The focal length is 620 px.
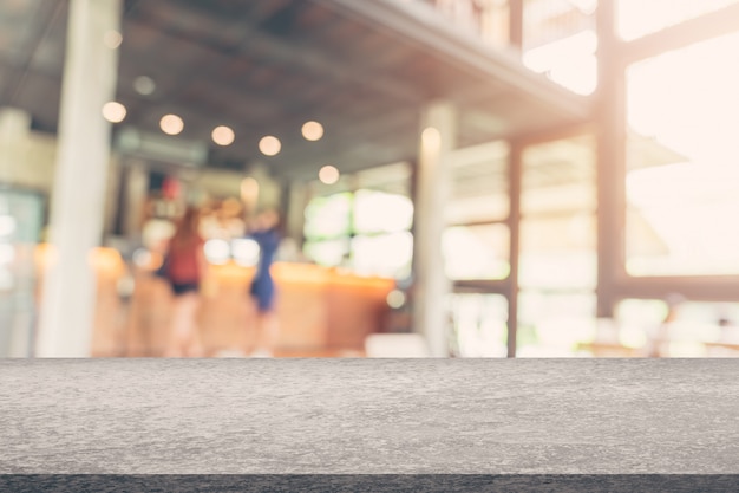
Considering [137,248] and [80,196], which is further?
[137,248]

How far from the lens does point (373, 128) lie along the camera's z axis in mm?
8398

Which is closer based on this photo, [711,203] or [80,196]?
[80,196]

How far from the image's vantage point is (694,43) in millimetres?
6441

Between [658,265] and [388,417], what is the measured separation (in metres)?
6.50

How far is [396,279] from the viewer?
8898 mm

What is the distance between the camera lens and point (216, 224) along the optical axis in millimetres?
10273

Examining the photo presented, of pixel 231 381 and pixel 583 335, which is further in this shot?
pixel 583 335

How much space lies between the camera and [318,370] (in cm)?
134

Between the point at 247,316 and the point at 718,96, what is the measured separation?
5570mm

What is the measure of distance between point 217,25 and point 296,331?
12.6 ft

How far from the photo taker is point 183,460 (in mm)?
750

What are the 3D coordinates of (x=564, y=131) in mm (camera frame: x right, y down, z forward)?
(2425, -1421, 7684)

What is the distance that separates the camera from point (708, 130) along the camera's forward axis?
643 cm

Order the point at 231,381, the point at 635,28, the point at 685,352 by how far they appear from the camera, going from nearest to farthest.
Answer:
the point at 231,381 → the point at 685,352 → the point at 635,28

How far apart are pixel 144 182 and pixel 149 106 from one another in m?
2.72

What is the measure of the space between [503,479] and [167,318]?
6415mm

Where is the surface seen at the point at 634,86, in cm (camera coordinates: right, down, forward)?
(303, -182, 708)

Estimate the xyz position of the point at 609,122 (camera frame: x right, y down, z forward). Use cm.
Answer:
(279, -144, 718)

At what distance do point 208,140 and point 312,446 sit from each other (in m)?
9.24

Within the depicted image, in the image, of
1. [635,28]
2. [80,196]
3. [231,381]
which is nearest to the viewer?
[231,381]

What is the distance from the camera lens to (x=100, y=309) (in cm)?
625

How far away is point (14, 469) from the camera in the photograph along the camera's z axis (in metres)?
0.70
